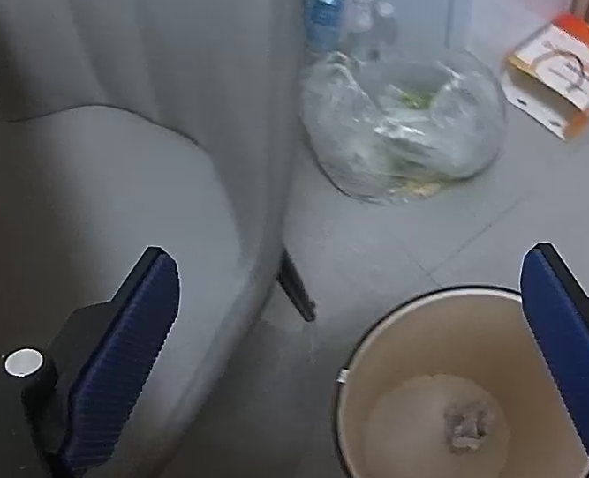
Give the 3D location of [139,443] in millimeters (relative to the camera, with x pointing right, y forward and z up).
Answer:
(-134, 437, -182)

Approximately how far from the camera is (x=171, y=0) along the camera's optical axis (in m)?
0.451

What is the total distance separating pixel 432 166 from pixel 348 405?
0.580 meters

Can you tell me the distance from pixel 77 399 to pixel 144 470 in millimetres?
414

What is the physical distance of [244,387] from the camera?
894 mm

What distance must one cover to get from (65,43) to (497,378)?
64.6 centimetres

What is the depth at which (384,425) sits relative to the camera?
65.8 cm

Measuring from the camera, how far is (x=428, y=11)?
0.951 m

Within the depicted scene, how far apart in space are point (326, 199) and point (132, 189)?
1.789 feet

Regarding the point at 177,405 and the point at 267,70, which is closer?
the point at 267,70

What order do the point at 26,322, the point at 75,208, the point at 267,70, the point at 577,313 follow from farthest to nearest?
the point at 75,208
the point at 26,322
the point at 267,70
the point at 577,313

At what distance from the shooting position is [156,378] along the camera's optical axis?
46.1cm

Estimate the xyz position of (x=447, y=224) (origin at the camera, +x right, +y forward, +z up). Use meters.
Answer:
(0.285, 0.997, 0.022)

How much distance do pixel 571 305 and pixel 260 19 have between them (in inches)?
11.21

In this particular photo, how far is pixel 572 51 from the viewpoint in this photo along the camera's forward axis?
1045mm

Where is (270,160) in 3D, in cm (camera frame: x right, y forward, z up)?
(-1.8, 41.6, 6.0)

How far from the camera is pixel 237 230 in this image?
0.525m

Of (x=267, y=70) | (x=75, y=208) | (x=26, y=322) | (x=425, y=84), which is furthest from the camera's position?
(x=425, y=84)

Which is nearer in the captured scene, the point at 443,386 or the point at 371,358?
the point at 371,358

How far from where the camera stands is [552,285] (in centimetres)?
9.8

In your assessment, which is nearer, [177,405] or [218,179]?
[177,405]

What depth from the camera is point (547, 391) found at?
0.532 metres

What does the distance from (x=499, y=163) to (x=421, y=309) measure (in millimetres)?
665
